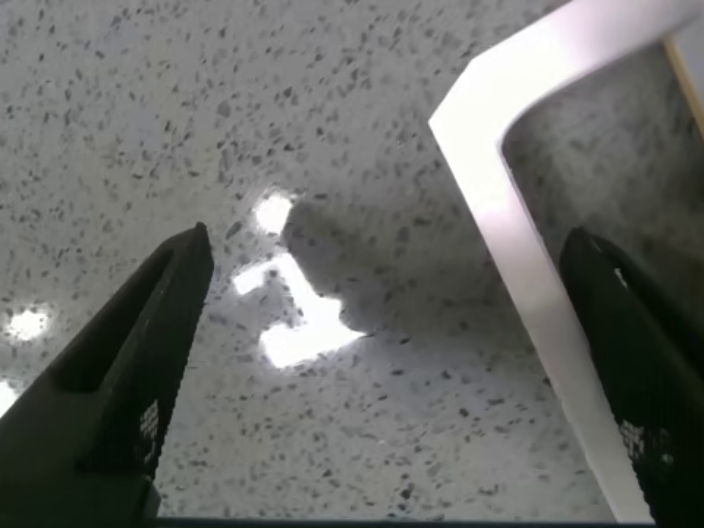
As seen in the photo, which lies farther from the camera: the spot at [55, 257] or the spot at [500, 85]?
spot at [55, 257]

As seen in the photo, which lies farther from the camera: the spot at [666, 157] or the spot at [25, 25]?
spot at [25, 25]

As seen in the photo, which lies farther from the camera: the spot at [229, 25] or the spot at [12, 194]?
spot at [12, 194]

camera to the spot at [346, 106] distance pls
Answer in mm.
144

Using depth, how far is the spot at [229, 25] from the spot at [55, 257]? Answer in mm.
107

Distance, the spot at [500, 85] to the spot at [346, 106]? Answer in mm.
56

